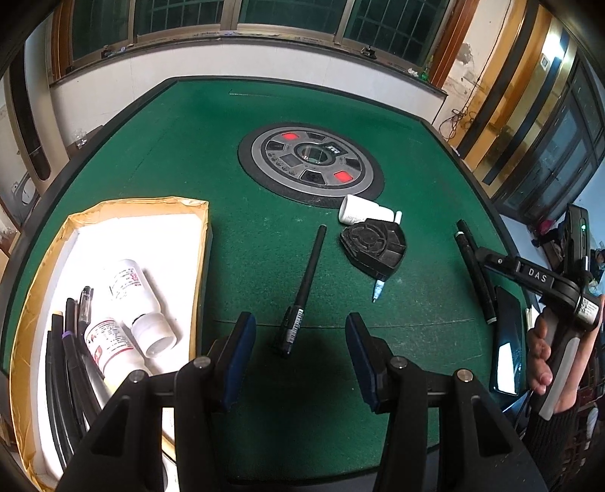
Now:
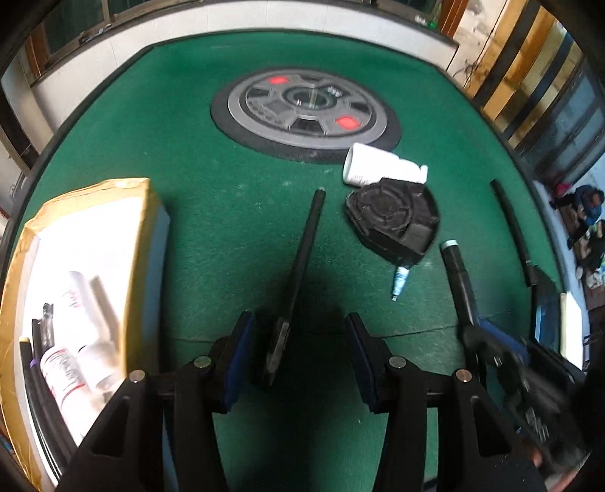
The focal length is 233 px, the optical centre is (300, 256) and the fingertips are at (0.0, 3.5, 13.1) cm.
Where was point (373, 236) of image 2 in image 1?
[359, 257]
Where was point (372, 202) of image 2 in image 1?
[359, 234]
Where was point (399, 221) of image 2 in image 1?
[377, 248]
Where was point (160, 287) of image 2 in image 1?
[207, 282]
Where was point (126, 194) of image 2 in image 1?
[187, 211]
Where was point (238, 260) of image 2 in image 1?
[264, 269]
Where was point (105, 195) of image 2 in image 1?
[167, 208]
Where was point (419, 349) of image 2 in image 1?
[394, 339]
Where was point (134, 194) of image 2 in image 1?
[195, 211]
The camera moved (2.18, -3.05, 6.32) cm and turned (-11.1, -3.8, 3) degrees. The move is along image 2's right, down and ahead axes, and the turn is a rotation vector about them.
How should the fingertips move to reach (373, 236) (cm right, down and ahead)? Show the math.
Match in image 1: (359, 257)
Lens distortion: small
Without the rotation = (359, 257) rotated by (11.1, 3.8, -3) degrees = (376, 207)
Parallax in y = 207 - 236 = -29 px
Pixels from centre = 207 - 256 = -49 px
Depth = (focal length * move down - pixels from centre * move ahead) / parallax = (233 * (-3.05) - (-49) * 6.32) / (-29) = (-710.65 - (-309.68)) / (-29) = -400.97 / (-29) = 13.8 cm
Right of the camera: about 4.5 cm
Down from the camera: about -1.2 cm
From the fingertips = (right, down, depth) - fingertips = (4.5, -1.2, 13.8) - (0.0, 3.5, 13.1) = (4.5, -4.7, 0.7) cm
Between the fingers? no
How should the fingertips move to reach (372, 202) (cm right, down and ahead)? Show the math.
Match in image 1: (359, 234)
Lens distortion: too large to triangulate
Depth by eye: about 14.5 cm
Right of the camera: about 4.7 cm
Down from the camera: about -3.5 cm
From the fingertips = (right, down, depth) - fingertips = (4.7, -3.5, 14.5) - (0.0, 3.5, 13.1) = (4.7, -7.0, 1.4) cm
Between the fingers? no
